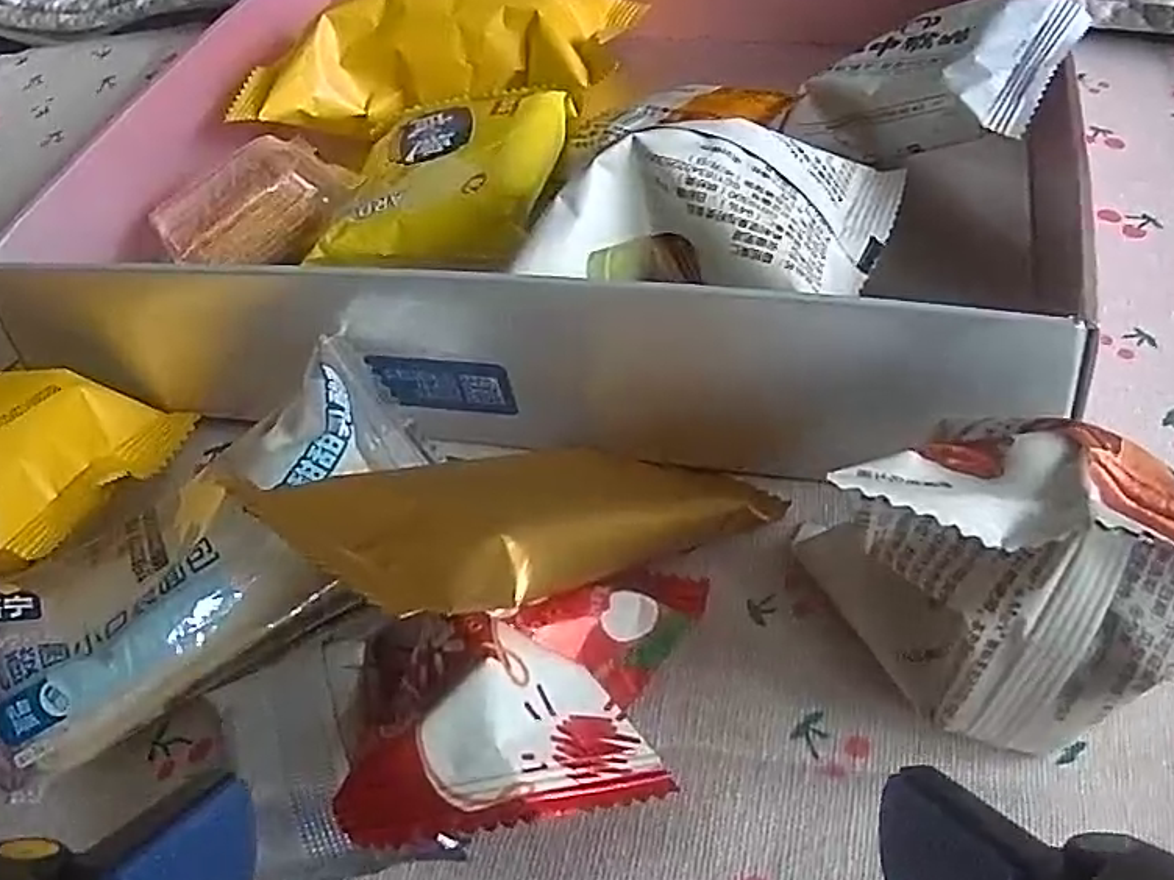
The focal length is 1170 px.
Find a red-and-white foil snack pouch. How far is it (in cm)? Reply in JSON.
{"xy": [484, 720], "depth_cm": 16.3}
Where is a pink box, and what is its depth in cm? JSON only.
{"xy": [970, 325], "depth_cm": 18.8}
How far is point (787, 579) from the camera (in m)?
0.215
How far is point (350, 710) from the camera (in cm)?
18.6
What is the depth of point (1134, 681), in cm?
14.6
